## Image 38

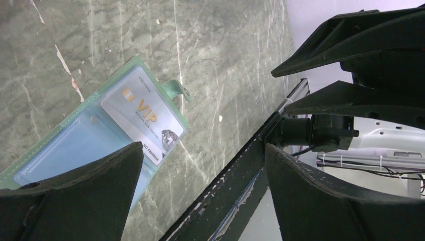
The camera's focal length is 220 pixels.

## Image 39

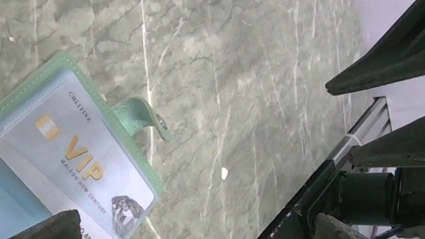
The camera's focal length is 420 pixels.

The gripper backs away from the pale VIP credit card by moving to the right.
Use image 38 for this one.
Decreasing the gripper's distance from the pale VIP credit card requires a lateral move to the left.
